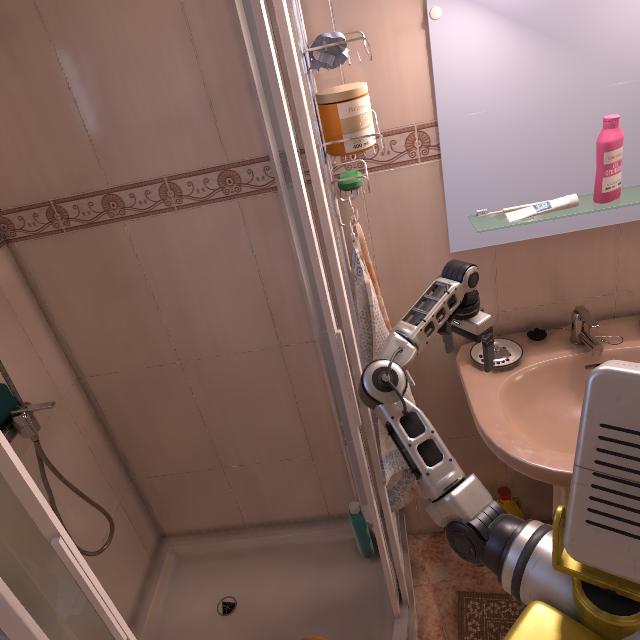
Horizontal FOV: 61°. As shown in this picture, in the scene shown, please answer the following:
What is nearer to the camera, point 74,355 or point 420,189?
point 420,189

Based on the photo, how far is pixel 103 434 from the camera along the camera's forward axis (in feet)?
5.858

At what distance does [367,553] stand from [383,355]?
1.075m

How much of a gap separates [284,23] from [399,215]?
24.54 inches

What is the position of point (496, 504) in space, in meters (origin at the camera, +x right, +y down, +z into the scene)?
(0.300, 0.314, 0.924)

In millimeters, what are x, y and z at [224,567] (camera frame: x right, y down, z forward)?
(-339, 879, 1928)

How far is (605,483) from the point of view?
0.670 m

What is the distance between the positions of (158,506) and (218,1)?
1622mm

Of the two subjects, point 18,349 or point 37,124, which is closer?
point 37,124

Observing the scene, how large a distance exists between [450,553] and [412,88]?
1.519m

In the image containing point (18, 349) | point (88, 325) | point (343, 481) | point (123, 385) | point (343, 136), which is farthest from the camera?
point (343, 481)

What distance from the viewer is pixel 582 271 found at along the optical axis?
1450mm

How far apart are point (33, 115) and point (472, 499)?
128.8 centimetres

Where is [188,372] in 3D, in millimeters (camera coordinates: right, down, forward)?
(-403, 161, 1662)

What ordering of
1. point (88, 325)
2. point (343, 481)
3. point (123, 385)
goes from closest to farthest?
point (88, 325) < point (123, 385) < point (343, 481)

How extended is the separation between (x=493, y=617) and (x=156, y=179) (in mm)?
1613

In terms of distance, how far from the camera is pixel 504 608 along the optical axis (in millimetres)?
1687

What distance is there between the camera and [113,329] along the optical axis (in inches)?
62.74

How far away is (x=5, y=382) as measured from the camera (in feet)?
4.539

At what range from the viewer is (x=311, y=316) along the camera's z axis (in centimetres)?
148.5

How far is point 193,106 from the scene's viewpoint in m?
1.275

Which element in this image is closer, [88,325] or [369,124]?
[369,124]

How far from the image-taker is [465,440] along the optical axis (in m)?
1.761
